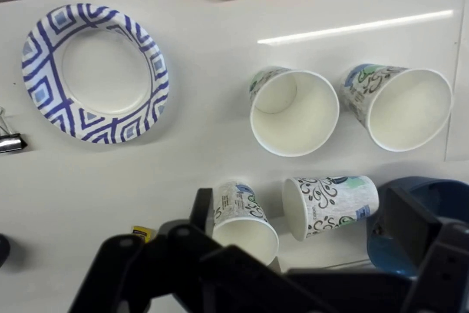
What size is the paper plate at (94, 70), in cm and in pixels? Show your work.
Actual size ~ 15.0 cm
Opposite edges: (55, 125), (135, 22)
Size in the image = sqrt((135 - 55)**2 + (125 - 22)**2) = 130 px
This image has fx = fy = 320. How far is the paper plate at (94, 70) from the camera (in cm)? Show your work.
Depth = focal length * actual size / size in the image = 320 * 15.0 / 130 = 36.9 cm
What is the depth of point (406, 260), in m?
0.519
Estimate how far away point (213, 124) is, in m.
0.425
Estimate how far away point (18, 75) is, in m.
0.374
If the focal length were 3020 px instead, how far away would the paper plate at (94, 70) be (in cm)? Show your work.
Depth = focal length * actual size / size in the image = 3020 * 15.0 / 130 = 348.5 cm
